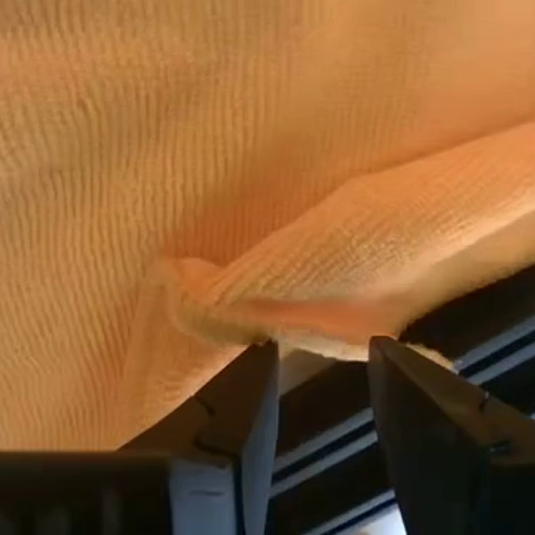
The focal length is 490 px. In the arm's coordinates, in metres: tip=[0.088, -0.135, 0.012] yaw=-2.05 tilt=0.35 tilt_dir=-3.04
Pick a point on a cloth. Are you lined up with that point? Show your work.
Cloth: at (130, 185)
Where the gripper would land: (315, 327)
Offset right in the image ~ -0.037 m
Offset up in the image ~ 0.035 m
Image right, in the arm's axes = (cos(yaw), sin(yaw)) = (cos(-2.05), sin(-2.05)) = (-0.461, -0.887)
Image up, in the arm's axes = (-sin(yaw), cos(yaw)) = (0.887, -0.461)
Move = offset right * image right + offset up * image up = -0.037 * (-0.461, -0.887) + 0.035 * (0.887, -0.461) = (0.048, 0.017) m
Target = tip + move = (0.088, -0.135) + (0.048, 0.017) = (0.136, -0.118) m
Length of the move = sqrt(0.048**2 + 0.017**2) = 0.051 m
Lined up (within 0.02 m)? 0.051 >= 0.02, so no
